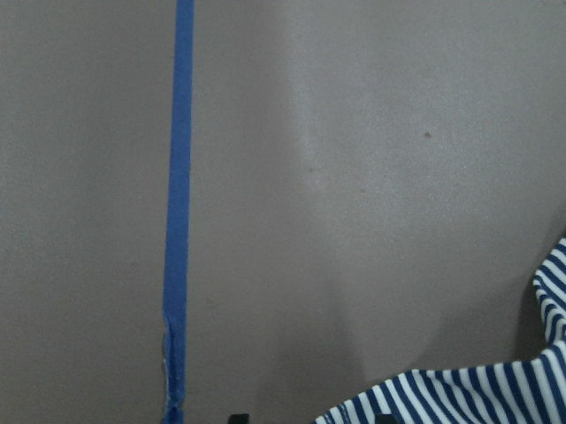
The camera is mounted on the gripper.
Prompt: I'd like to know the distance between the spot at column 508, row 103 and the spot at column 312, row 151. I need it in cm. Round it. Don't use digits.
Response: Eleven centimetres

Prompt: distance camera the spot at column 53, row 382
I need it in cm. Round it. Don't use digits.
Response: Seventeen centimetres

Prompt: Which of the spot at column 164, row 307 and the spot at column 508, row 103 is at the greater distance from the camera?
Response: The spot at column 508, row 103

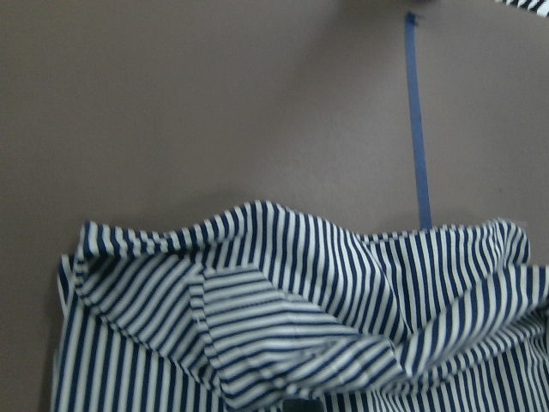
Prompt: I'd like to know the distance between the spot at column 241, row 120 and the spot at column 495, row 272. I need it in cm. Round it. Don't use digits.
Response: Twenty-two centimetres

Prompt: distance camera the spot at column 343, row 148
I need it in cm. Round it. Don't use digits.
Response: Thirty-one centimetres

Prompt: Which of the spot at column 241, row 120 and the spot at column 214, row 309 is at the greater distance from the camera?
Response: The spot at column 241, row 120

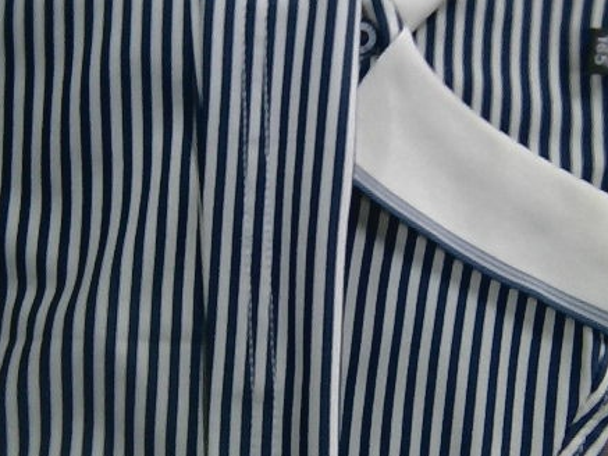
Prompt: I'd like to know the distance between the spot at column 73, row 270 and the spot at column 462, row 263. I need it in cm. Round it. Don't use digits.
Response: Twelve centimetres

Prompt: distance camera the spot at column 462, row 263
I need it in cm. Round it. Don't use digits.
Response: Twenty centimetres

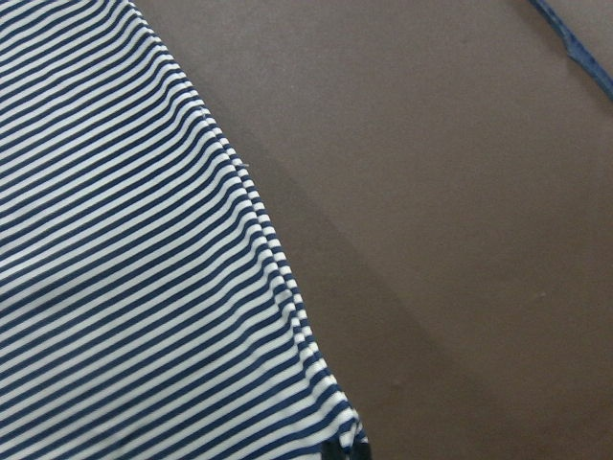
Prompt: I'd like to know the distance between the spot at column 262, row 187 and the spot at column 417, row 83. I need it in cm. Round it. Don't use digits.
Response: Nine centimetres

Prompt: distance camera the spot at column 365, row 412
I need it in cm. Round it. Don't use digits.
Response: Nineteen centimetres

